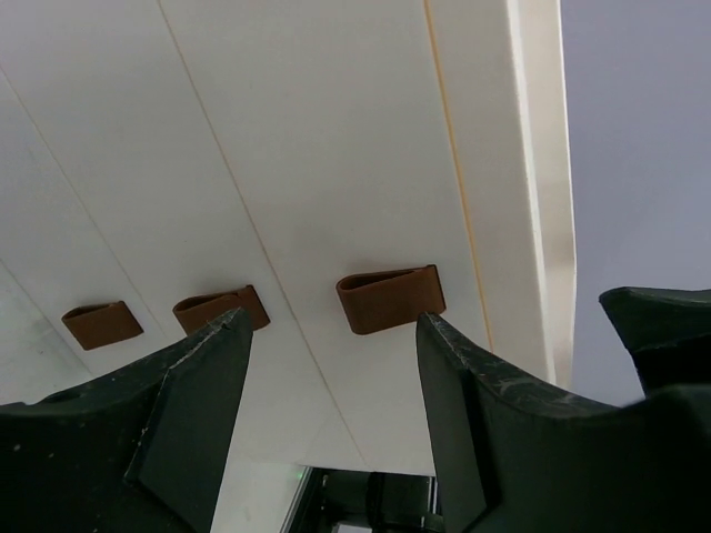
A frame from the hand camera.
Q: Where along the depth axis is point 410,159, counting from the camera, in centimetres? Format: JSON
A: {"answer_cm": 13.3}
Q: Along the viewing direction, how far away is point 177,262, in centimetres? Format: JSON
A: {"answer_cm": 18.5}
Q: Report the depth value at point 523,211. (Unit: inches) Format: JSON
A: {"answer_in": 5.2}
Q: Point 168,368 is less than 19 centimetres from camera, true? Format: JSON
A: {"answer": true}
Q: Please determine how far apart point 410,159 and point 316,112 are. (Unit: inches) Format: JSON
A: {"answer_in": 1.3}
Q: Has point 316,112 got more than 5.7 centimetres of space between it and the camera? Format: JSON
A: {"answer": true}
